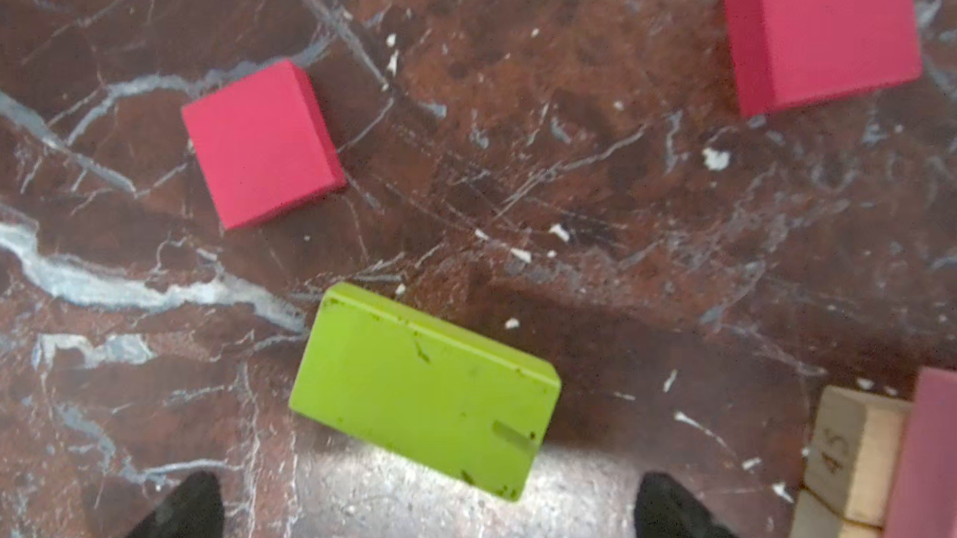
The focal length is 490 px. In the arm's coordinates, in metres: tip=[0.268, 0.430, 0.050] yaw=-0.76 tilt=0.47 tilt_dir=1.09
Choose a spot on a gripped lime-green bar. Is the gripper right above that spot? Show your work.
Gripped lime-green bar: pixel (405, 381)
Going straight down, the gripper lands at: (431, 442)
Error right in the image: about -0.007 m
Error up in the image: about 0.013 m
Image right, in the arm's axes = (cos(yaw), sin(yaw)) = (cos(-0.76), sin(-0.76)) = (0.725, -0.689)
Image up, in the arm's axes = (-sin(yaw), cos(yaw)) = (0.689, 0.725)
Move = error right * image right + error up * image up = -0.007 * (0.725, -0.689) + 0.013 * (0.689, 0.725) = (0.004, 0.014) m
New position = tip + move = (0.268, 0.430) + (0.004, 0.014) = (0.272, 0.444) m
Distance to move = sqrt(0.004^2 + 0.014^2) = 0.015 m
Lined up (within 0.02 m)? 0.015 < 0.02, so yes
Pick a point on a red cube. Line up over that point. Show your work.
Red cube: pixel (821, 11)
Going straight down, the gripper lands at: (431, 442)
Error right in the image: about 0.085 m
Error up in the image: about 0.093 m
Image right, in the arm's axes = (cos(yaw), sin(yaw)) = (cos(-0.76), sin(-0.76)) = (0.725, -0.689)
Image up, in the arm's axes = (-sin(yaw), cos(yaw)) = (0.689, 0.725)
Move = error right * image right + error up * image up = 0.085 * (0.725, -0.689) + 0.093 * (0.689, 0.725) = (0.126, 0.009) m
New position = tip + move = (0.268, 0.430) + (0.126, 0.009) = (0.394, 0.439) m
Distance to move = sqrt(0.126^2 + 0.009^2) = 0.126 m
Already lined up (within 0.02 m)? 0.126 >= 0.02, so no
